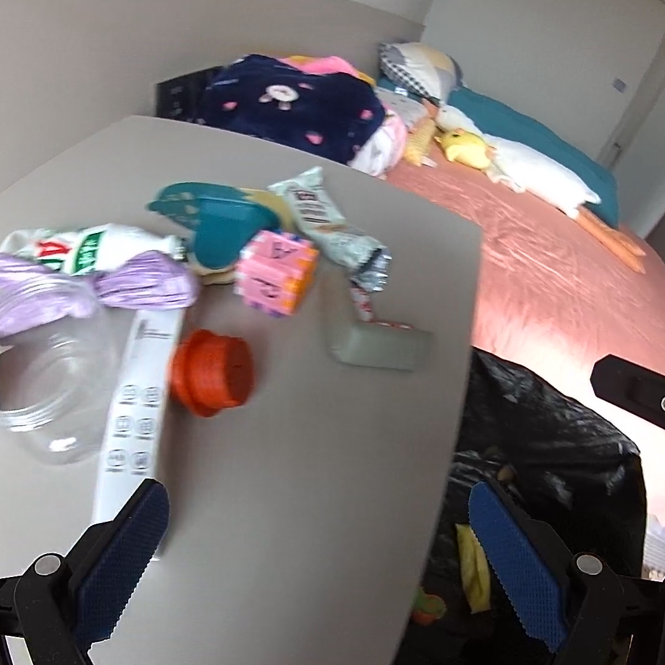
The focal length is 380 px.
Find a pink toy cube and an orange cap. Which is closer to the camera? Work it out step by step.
Pink toy cube: at (276, 272), depth ≈ 21.5 cm
Orange cap: at (214, 371), depth ≈ 17.1 cm
Depths: 17.1 < 21.5
Closer to the camera: orange cap
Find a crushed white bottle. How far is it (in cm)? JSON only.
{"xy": [84, 250], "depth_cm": 19.8}
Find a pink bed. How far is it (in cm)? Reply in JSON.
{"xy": [568, 272], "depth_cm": 96.6}
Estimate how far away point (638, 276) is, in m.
1.163
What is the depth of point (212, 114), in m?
0.468
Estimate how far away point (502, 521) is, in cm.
8.6
